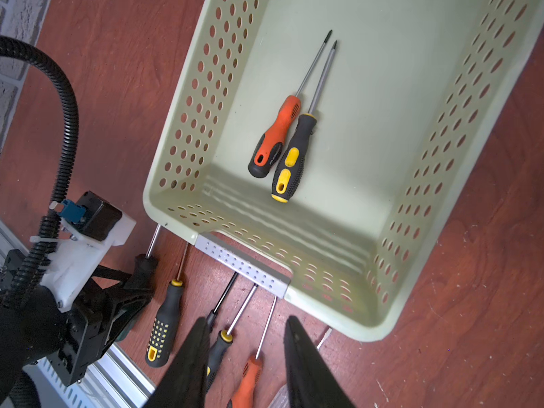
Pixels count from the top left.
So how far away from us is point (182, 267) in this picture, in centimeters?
Its depth is about 28 cm.

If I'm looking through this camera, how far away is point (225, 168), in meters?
Close to 0.26 m.

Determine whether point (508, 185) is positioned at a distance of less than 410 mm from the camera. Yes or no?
Yes

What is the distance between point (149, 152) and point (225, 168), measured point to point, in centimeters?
The distance is about 11 cm.

